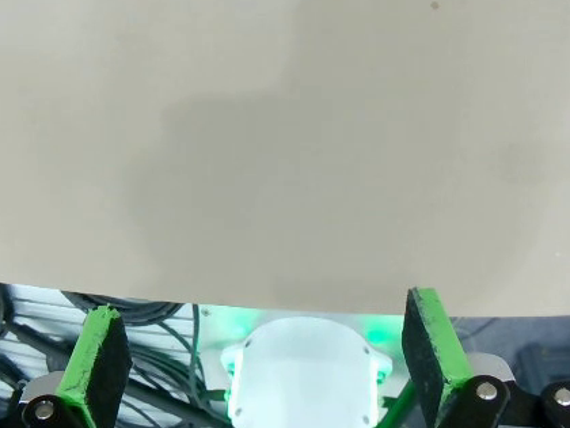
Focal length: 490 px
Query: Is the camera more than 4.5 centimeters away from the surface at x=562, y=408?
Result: Yep
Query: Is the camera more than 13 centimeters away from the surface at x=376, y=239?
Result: Yep
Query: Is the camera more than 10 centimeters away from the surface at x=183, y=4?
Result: Yep
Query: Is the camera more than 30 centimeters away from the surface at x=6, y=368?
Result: Yep
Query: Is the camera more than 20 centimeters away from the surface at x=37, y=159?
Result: Yep
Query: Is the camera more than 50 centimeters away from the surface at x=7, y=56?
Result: Nope
